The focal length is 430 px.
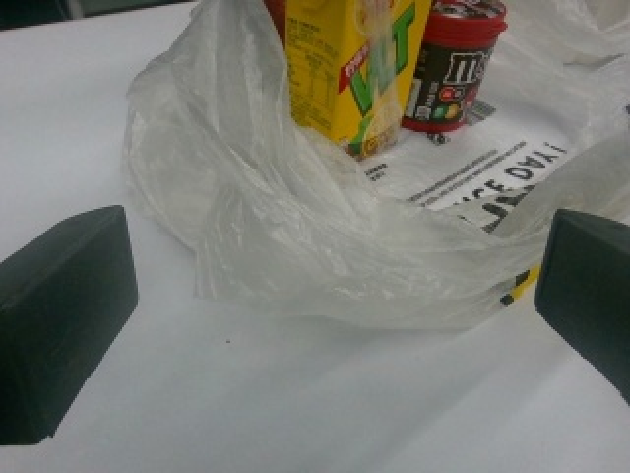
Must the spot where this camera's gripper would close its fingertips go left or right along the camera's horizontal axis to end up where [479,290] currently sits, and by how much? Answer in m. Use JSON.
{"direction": "right", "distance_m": 0.050}

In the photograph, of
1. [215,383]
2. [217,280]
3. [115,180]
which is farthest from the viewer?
[115,180]

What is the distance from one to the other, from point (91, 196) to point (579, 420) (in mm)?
243

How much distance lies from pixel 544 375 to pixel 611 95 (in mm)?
214

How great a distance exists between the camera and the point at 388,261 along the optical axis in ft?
0.452

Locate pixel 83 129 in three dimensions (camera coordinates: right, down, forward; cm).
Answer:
(-14.6, -6.8, 26.6)

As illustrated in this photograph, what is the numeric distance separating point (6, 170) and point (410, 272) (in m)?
0.227

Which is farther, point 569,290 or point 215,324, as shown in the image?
point 215,324

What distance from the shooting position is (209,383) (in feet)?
0.516

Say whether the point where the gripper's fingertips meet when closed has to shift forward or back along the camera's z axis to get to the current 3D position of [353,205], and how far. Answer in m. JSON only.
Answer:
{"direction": "forward", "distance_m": 0.061}

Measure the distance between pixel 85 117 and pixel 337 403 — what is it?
0.242 m

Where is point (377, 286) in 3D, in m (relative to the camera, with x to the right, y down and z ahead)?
(0.019, 0.015, 0.129)

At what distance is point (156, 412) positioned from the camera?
148mm

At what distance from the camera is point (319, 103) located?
0.222m

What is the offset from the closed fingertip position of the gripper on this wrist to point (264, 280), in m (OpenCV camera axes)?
(-0.023, 0.011, 0.015)

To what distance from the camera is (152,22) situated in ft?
1.305

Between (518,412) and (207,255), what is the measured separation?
0.127m

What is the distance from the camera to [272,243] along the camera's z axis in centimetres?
12.1

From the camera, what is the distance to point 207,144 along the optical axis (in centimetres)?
12.8

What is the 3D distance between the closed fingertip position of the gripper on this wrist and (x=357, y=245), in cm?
2.4

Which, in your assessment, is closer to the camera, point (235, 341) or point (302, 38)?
point (235, 341)

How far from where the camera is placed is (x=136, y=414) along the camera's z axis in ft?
0.481

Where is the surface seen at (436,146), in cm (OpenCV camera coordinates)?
(7.9, -5.8, 28.0)

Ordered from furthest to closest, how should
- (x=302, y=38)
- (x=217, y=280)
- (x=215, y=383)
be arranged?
(x=302, y=38) > (x=215, y=383) > (x=217, y=280)

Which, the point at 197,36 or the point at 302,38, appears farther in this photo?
the point at 302,38

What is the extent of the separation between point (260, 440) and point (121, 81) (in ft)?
0.917

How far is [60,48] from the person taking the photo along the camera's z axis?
0.344 metres
